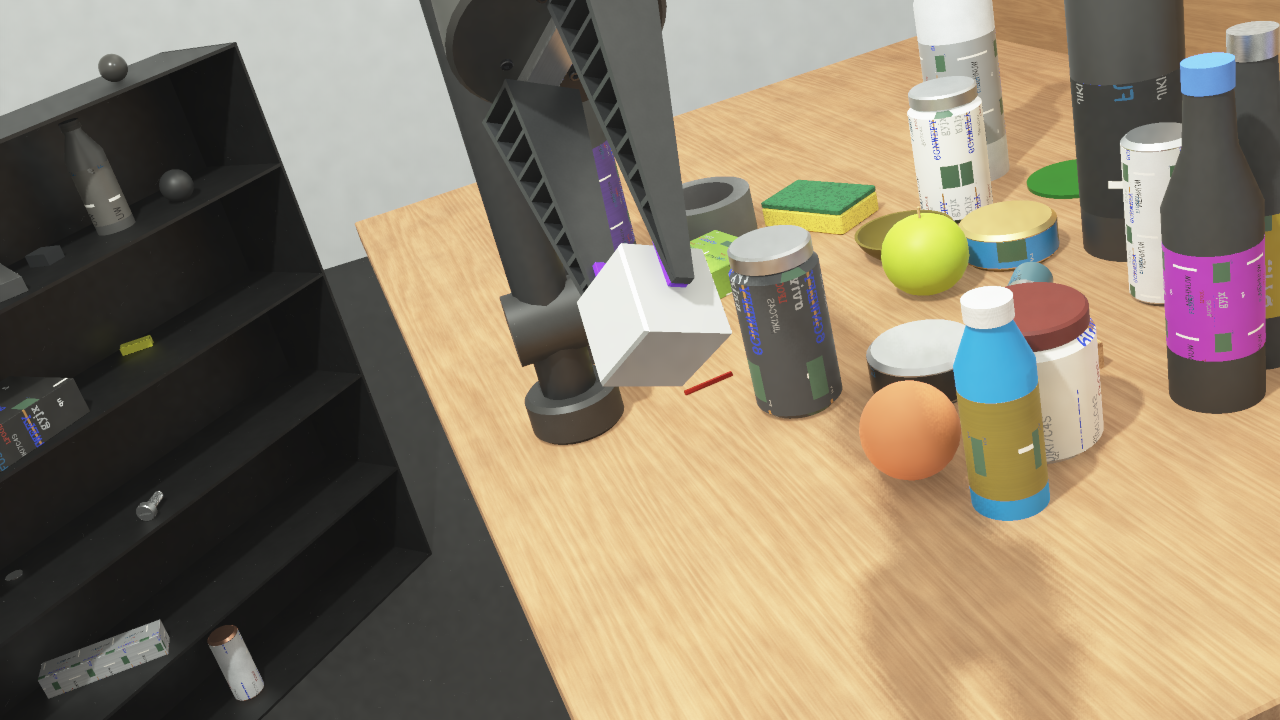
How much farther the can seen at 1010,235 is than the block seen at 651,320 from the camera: 67.9 centimetres.
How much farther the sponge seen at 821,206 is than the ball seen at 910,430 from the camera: 44.8 centimetres.
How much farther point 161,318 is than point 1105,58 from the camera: 114.9 centimetres.
